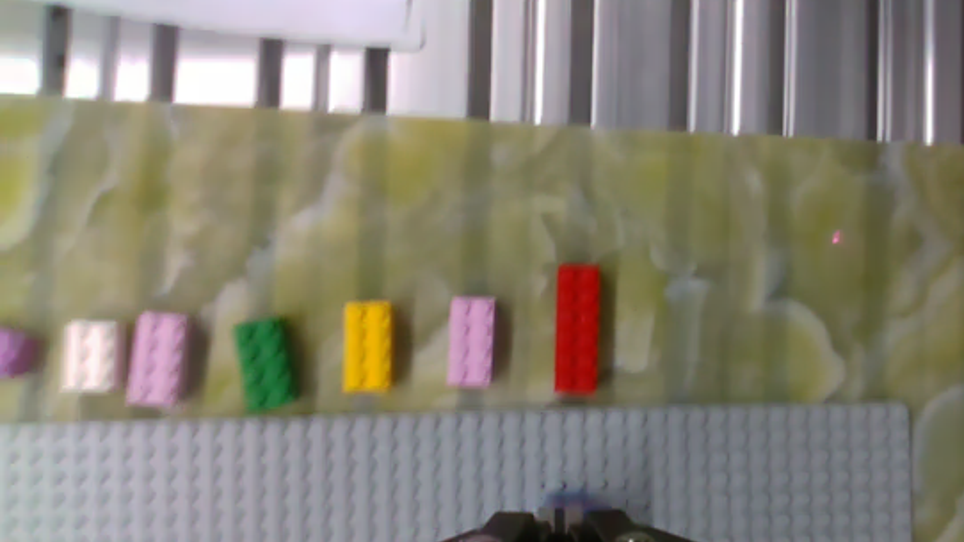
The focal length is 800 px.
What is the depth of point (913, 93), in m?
0.324
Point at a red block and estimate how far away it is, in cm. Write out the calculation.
Location: (578, 329)
Endpoints: (575, 394), (579, 264)
Apparent size = √((579 - 575)² + (394 - 264)²) = 130 px
Actual size ≈ 4.8 cm
Distance from the camera = focal length × actual size / apparent size = 800 × 4.8 / 130 = 29.5 cm
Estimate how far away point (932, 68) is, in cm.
32.5
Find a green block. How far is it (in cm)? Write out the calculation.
Location: (267, 363)
Endpoints: (259, 320), (273, 408)
Apparent size = √((273 - 259)² + (408 - 320)²) = 89 px
Actual size ≈ 3.2 cm
Distance from the camera = focal length × actual size / apparent size = 800 × 3.2 / 89 = 28.8 cm
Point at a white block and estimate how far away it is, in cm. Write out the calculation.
Location: (89, 358)
Endpoints: (92, 320), (92, 391)
Apparent size = 391 - 320 = 71 px
Actual size ≈ 2.5 cm
Distance from the camera = focal length × actual size / apparent size = 800 × 2.5 / 71 = 28.2 cm
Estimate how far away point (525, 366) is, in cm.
30.6
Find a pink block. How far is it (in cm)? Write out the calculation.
Location: (473, 343)
Endpoints: (469, 386), (473, 297)
Apparent size = √((473 - 469)² + (386 - 297)²) = 89 px
Actual size ≈ 3.3 cm
Distance from the camera = focal length × actual size / apparent size = 800 × 3.3 / 89 = 29.7 cm
